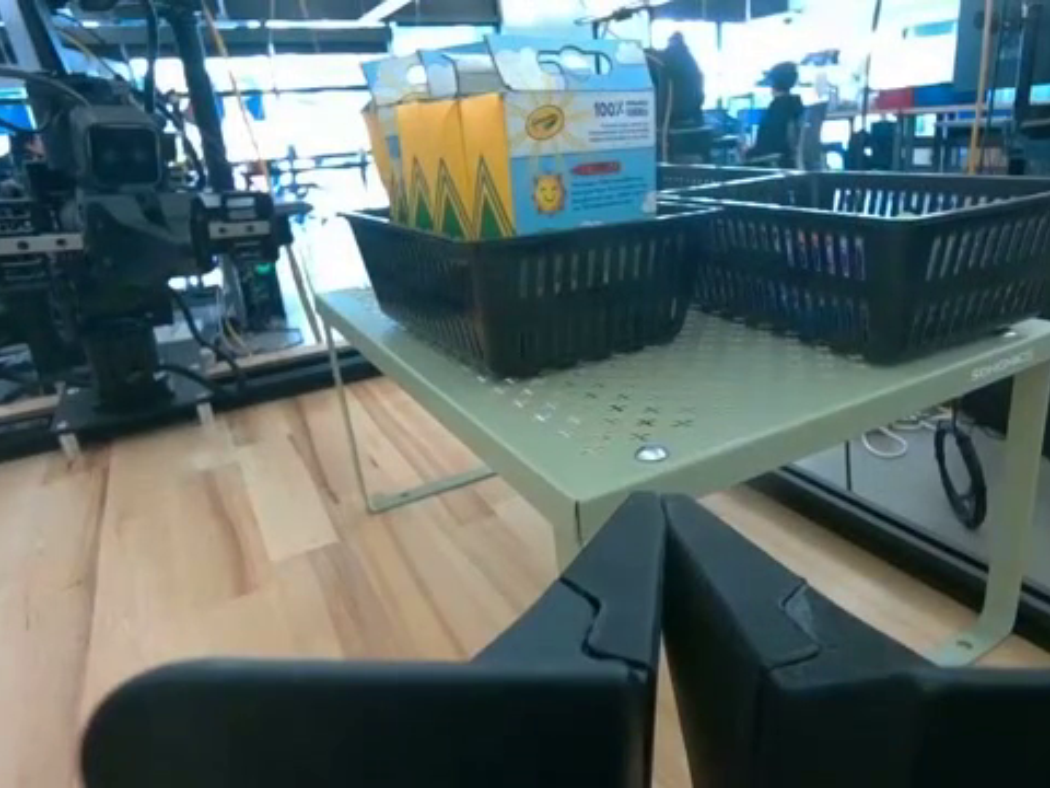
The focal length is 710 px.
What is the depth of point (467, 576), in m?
0.409
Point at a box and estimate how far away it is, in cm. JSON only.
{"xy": [528, 134], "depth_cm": 23.9}
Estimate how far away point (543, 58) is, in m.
0.240
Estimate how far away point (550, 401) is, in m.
0.241
